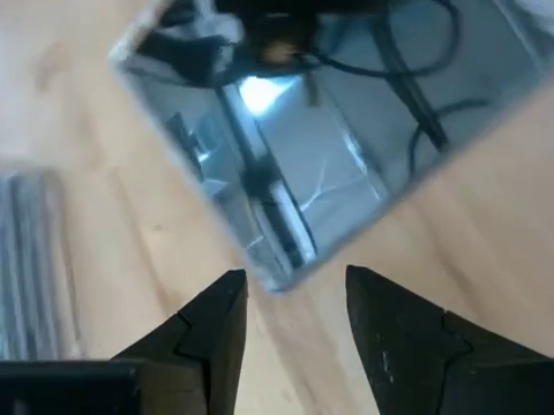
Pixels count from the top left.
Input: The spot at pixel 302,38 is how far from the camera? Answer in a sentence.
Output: Along the camera's viewing axis, the spot at pixel 302,38 is 15.3 centimetres out.
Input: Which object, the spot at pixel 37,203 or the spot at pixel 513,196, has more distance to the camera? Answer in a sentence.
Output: Between the spot at pixel 37,203 and the spot at pixel 513,196, the one lying at greater depth is the spot at pixel 37,203.
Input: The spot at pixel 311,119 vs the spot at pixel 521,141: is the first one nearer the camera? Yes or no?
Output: no
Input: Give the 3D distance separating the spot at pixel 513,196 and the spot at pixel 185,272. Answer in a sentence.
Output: The Euclidean distance from the spot at pixel 513,196 to the spot at pixel 185,272 measures 13.2 centimetres.
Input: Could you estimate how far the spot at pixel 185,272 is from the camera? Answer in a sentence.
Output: Relative to the camera, the spot at pixel 185,272 sits at a depth of 17.2 centimetres.
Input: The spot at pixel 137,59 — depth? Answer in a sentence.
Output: The camera is separated from the spot at pixel 137,59 by 19.3 centimetres.
